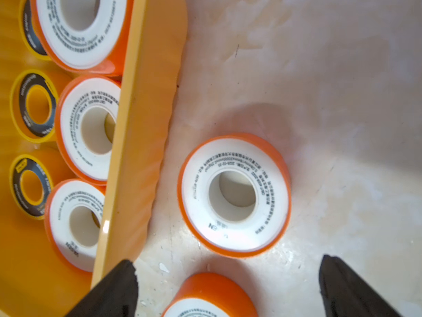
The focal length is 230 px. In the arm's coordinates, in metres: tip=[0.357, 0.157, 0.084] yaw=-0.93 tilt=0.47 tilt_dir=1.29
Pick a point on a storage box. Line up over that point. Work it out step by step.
Storage box: at (148, 100)
Where the gripper would land: (255, 224)
Gap right in the picture ~ -0.054 m
Gap up in the picture ~ 0.069 m
Picture right, in the arm's axes = (cos(yaw), sin(yaw)) = (cos(-0.93), sin(-0.93)) = (0.598, -0.802)
Picture up, in the arm's axes = (-sin(yaw), cos(yaw)) = (0.802, 0.598)
Move = gap right * picture right + gap up * picture up = -0.054 * (0.598, -0.802) + 0.069 * (0.802, 0.598) = (0.023, 0.085) m
Target = tip + move = (0.357, 0.157) + (0.023, 0.085) = (0.380, 0.242) m
Length of the move = sqrt(0.023**2 + 0.085**2) = 0.088 m
Lined up to begin with (within 0.02 m)? 0.088 >= 0.02, so no
